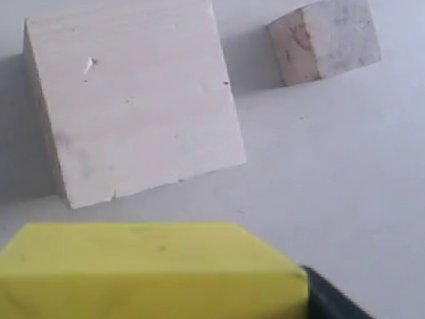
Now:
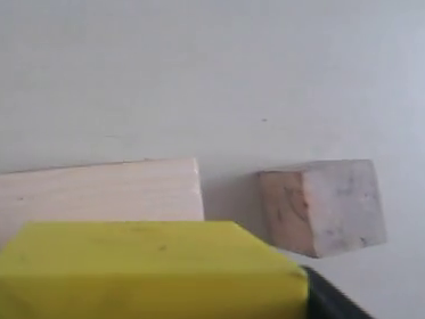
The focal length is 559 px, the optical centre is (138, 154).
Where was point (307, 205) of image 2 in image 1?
[309, 35]
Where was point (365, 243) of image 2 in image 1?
[362, 62]
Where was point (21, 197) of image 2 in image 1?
[73, 28]
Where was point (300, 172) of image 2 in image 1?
[300, 8]
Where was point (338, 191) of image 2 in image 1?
[335, 21]
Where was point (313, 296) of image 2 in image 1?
on the gripper
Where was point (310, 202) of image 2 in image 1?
[311, 32]
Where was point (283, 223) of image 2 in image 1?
[292, 61]
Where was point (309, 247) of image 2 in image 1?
[314, 71]
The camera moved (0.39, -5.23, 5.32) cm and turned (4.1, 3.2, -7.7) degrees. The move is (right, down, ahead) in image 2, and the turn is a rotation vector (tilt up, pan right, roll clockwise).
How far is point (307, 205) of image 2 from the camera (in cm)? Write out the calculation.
Same point in image 1: (309, 35)
Lens distortion: small
Without the rotation = (309, 35) rotated by (-4.1, -3.2, 7.7) degrees = (285, 99)
Parallax in y = 99 - 205 = -106 px
Pixels from centre = 99 - 154 = -55 px
Depth = (focal length * move down - pixels from centre * move ahead) / parallax = (559 * (-5.23) - (-55) * 5.32) / (-106) = (-2923.57 - (-292.6)) / (-106) = -2630.97 / (-106) = 24.8 cm
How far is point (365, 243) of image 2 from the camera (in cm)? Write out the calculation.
Same point in image 1: (362, 62)
Lens distortion: small
Without the rotation = (362, 62) rotated by (-4.1, -3.2, 7.7) degrees = (332, 132)
Parallax in y = 132 - 243 = -111 px
Pixels from centre = 132 - 154 = -22 px
Depth = (focal length * move down - pixels from centre * move ahead) / parallax = (559 * (-5.23) - (-22) * 5.32) / (-111) = (-2923.57 - (-117.04)) / (-111) = -2806.53 / (-111) = 25.3 cm
